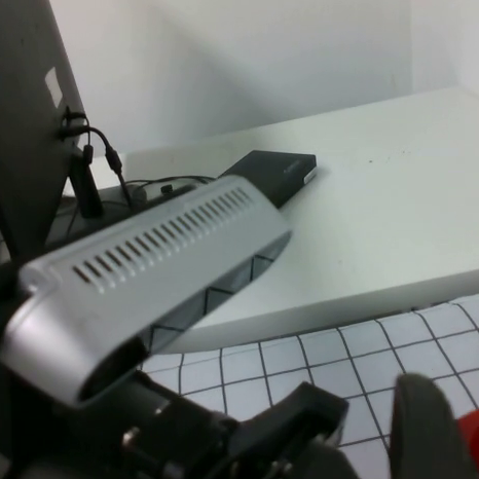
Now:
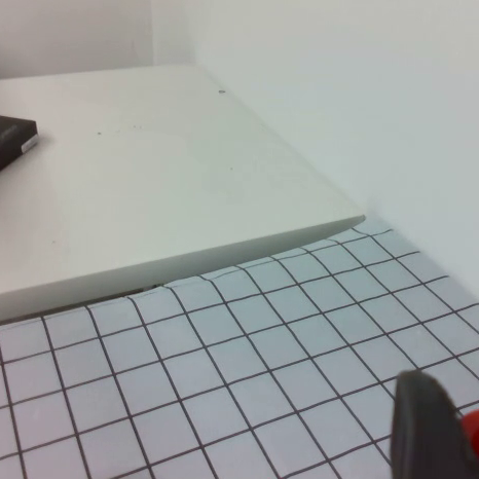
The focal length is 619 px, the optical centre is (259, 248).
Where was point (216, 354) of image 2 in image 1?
out of view
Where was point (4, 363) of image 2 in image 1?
[309, 367]
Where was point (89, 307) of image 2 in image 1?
[379, 321]
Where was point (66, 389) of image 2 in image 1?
[367, 394]
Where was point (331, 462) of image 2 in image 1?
out of view
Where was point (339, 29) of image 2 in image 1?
out of view
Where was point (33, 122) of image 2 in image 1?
[313, 156]
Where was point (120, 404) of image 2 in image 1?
hidden
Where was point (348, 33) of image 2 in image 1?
out of view
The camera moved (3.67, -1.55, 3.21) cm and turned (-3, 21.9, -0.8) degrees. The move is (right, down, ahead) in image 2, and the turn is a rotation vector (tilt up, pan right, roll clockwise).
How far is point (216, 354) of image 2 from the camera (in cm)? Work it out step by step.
Same point in image 1: out of view, so can't triangulate
Depth by eye ≈ 51.1 cm
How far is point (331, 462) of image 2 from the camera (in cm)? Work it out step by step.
Same point in image 1: out of view, so can't triangulate
Depth by eye ≈ 43.0 cm
